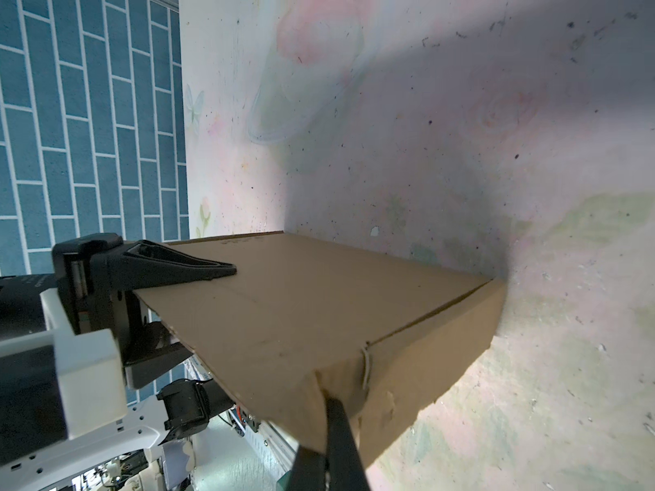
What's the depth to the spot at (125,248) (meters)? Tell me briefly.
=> The spot at (125,248) appears at a camera distance of 0.190 m.
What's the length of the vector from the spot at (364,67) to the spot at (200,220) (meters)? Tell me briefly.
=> The straight-line distance between the spot at (364,67) and the spot at (200,220) is 0.499 m.
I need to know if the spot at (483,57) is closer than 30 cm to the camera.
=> yes
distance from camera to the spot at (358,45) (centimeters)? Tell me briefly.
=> From the viewpoint of this photo, the spot at (358,45) is 29.5 cm away.
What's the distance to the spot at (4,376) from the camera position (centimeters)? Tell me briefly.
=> Measured from the camera, the spot at (4,376) is 9.4 cm away.
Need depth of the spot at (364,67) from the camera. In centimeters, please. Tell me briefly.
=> The camera is separated from the spot at (364,67) by 29.2 cm.
